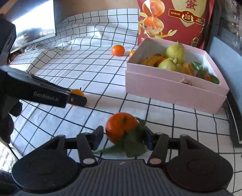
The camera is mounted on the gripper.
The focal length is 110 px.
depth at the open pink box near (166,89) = 18.3 cm
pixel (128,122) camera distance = 12.1 cm
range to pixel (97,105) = 20.6 cm
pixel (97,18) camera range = 41.9 cm
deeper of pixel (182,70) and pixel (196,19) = pixel (196,19)
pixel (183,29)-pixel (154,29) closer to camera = pixel (183,29)
